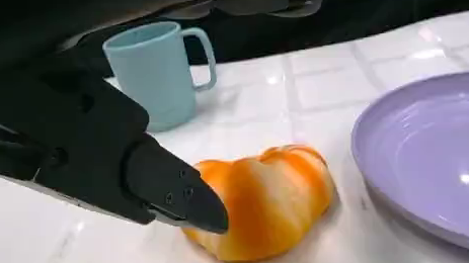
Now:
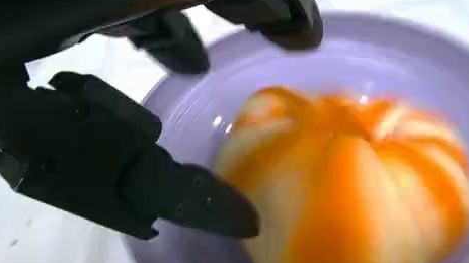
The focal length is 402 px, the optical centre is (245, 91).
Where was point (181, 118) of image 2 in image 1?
[386, 136]
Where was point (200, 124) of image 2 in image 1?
[402, 141]
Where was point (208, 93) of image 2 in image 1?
[403, 120]
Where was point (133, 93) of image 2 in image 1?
[329, 125]
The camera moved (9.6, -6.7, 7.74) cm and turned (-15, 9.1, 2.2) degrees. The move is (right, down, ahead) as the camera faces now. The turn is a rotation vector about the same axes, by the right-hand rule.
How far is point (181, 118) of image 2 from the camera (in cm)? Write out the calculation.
Match in image 1: (386, 136)
Lens distortion: small
With the camera's turn undone = (386, 136) rotated by (15, -9.1, -2.2) degrees = (317, 26)
Shift in x = 317 − 181 = 136 px
Pixels from centre = 317 − 245 = 72 px
Depth = (focal length × move right − pixels from centre × move ahead) ÷ shift = (402 × 9.6 − 72 × 7.74) ÷ 136 = (3859.2 − 557.28) ÷ 136 = 3301.92 ÷ 136 = 24.3 cm
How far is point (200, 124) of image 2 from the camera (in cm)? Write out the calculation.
Match in image 1: (402, 141)
Lens distortion: small
With the camera's turn undone = (402, 141) rotated by (15, -9.1, -2.2) degrees = (332, 30)
Shift in x = 332 − 200 = 132 px
Pixels from centre = 332 − 245 = 87 px
Depth = (focal length × move right − pixels from centre × move ahead) ÷ shift = (402 × 9.6 − 87 × 7.74) ÷ 132 = (3859.2 − 673.38) ÷ 132 = 3185.82 ÷ 132 = 24.1 cm
